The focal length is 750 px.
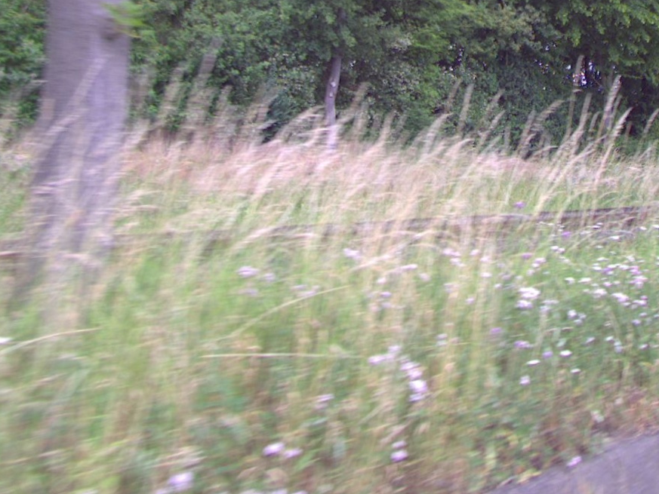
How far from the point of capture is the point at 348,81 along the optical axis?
2039cm

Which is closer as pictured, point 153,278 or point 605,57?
point 153,278

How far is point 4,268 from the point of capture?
3386mm

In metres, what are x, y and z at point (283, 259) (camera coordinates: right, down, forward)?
(-0.59, 0.14, 10.64)

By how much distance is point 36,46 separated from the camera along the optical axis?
1552 cm

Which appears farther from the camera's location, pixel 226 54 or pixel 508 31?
pixel 508 31

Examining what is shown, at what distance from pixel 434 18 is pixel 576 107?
7.97 metres

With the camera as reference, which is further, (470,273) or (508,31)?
(508,31)

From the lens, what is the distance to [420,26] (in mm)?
20350

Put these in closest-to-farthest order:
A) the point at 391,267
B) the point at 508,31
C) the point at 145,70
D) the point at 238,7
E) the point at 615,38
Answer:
1. the point at 391,267
2. the point at 145,70
3. the point at 238,7
4. the point at 508,31
5. the point at 615,38

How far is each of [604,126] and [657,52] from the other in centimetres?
326

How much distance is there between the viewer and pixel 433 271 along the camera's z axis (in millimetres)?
10212

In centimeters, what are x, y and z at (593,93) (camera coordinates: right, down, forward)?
(1014, -563, 2734)

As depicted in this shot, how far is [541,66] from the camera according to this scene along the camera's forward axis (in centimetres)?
2446

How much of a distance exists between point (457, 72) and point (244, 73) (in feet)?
24.4

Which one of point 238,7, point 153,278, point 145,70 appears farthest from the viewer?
point 238,7

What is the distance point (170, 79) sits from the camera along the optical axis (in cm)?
1753

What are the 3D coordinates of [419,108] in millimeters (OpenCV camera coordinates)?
(2601, -3847, 21338)

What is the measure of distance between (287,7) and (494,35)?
24.2ft

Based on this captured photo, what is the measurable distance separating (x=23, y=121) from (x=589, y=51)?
66.7 feet

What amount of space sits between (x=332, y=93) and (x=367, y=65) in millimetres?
1776

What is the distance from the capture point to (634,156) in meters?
28.4

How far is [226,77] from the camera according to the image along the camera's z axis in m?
17.7
